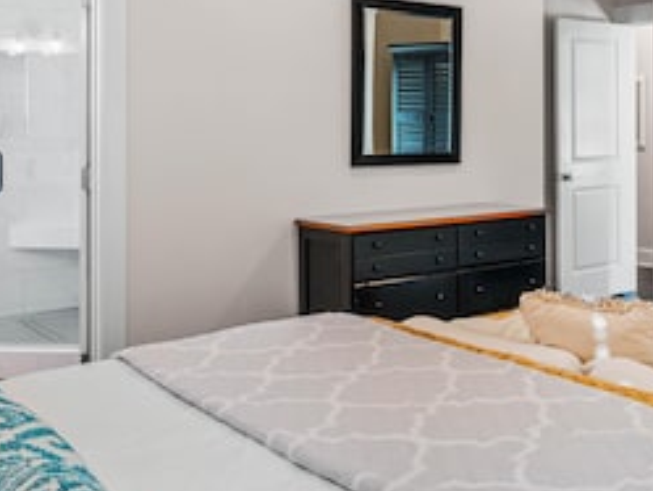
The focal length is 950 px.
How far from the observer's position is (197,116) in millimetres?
3939

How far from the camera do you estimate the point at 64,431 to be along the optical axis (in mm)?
2040

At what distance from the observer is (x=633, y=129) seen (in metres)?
6.47

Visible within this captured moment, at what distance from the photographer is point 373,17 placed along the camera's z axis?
14.1 ft

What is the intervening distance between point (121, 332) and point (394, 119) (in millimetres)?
1515

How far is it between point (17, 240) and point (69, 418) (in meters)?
3.73

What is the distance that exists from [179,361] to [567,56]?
4366 mm

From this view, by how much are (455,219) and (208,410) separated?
224cm

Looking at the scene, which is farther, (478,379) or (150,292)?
(150,292)

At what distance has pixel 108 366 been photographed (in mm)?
2562

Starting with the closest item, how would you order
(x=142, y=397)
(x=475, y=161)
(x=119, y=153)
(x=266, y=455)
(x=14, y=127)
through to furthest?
1. (x=266, y=455)
2. (x=142, y=397)
3. (x=119, y=153)
4. (x=475, y=161)
5. (x=14, y=127)

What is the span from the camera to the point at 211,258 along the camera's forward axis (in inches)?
158

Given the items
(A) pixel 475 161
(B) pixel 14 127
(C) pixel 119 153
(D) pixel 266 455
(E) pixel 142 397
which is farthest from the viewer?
(B) pixel 14 127

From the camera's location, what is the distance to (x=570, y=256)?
6109mm

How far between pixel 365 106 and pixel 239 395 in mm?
2437

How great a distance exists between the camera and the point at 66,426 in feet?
6.79

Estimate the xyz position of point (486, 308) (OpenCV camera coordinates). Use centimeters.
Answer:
(73, 28, 432)

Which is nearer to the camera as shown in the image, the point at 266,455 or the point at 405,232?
the point at 266,455

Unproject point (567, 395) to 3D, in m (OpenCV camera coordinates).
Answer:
(0.48, 0.30, 1.89)

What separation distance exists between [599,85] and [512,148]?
174cm

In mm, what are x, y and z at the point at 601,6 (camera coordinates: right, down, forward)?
(1942, -1687, 6439)

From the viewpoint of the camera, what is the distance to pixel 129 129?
3794 millimetres

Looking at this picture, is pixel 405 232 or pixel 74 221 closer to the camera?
pixel 405 232
